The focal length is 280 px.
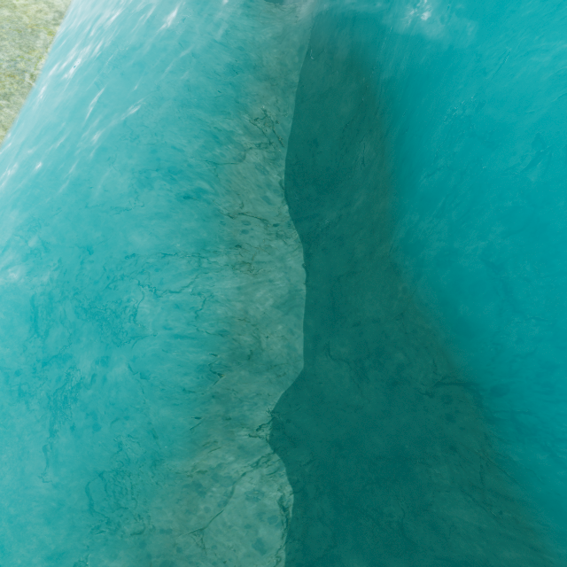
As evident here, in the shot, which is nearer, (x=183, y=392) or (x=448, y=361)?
(x=448, y=361)

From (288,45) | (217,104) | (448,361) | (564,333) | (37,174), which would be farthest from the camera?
(288,45)

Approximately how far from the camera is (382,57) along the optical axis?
786cm

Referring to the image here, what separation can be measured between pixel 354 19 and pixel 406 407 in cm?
1184

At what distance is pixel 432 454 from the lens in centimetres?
732

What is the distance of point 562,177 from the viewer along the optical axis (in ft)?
11.4

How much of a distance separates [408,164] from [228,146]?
6683 millimetres

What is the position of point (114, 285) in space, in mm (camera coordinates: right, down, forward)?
(-4611, 61, 7746)

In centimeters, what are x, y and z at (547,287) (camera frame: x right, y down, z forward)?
(339, 5, 364)

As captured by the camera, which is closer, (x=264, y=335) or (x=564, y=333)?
(x=564, y=333)

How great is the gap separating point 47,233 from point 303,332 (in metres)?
8.22

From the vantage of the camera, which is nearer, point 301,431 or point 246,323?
point 246,323

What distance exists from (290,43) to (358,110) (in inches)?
178

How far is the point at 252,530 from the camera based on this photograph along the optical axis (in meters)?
7.97

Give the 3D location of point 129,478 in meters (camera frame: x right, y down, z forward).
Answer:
(-3.89, 4.94, 7.18)

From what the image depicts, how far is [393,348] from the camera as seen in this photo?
286 inches

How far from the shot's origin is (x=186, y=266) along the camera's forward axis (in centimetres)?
816

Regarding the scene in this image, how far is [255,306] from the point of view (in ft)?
28.7

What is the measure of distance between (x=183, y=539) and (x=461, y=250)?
9537 mm

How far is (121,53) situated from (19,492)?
13210mm

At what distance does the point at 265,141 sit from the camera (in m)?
11.0

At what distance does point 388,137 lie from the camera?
759cm

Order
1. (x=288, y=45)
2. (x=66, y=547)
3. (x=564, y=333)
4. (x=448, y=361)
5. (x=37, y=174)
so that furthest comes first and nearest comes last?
1. (x=288, y=45)
2. (x=37, y=174)
3. (x=66, y=547)
4. (x=448, y=361)
5. (x=564, y=333)
